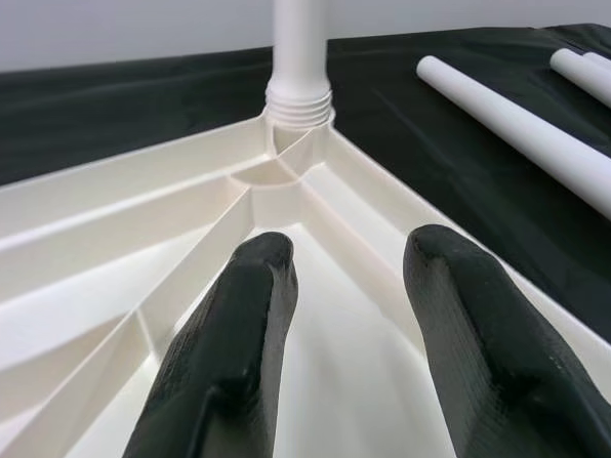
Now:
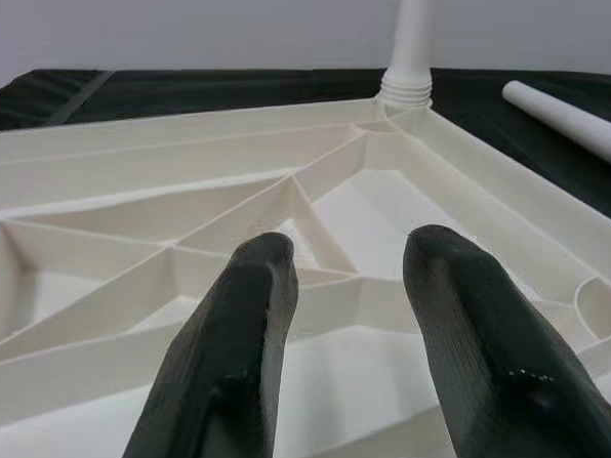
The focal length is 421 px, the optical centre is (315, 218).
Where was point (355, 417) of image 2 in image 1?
out of view
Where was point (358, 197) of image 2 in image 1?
hidden
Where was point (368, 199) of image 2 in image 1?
hidden
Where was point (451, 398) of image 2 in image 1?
on the gripper
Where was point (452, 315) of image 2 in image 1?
on the gripper
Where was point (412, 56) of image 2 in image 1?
[296, 68]
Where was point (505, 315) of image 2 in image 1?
on the gripper
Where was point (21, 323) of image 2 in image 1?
out of view
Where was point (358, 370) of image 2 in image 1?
out of view
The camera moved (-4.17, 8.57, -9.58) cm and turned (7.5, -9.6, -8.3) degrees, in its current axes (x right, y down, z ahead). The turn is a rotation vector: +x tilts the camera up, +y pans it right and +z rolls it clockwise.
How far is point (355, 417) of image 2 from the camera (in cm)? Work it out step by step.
In image 1: out of view, so can't triangulate
Depth ≈ 16.1 cm
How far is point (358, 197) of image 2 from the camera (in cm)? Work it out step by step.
In image 1: hidden, so can't triangulate
Depth ≈ 31.1 cm
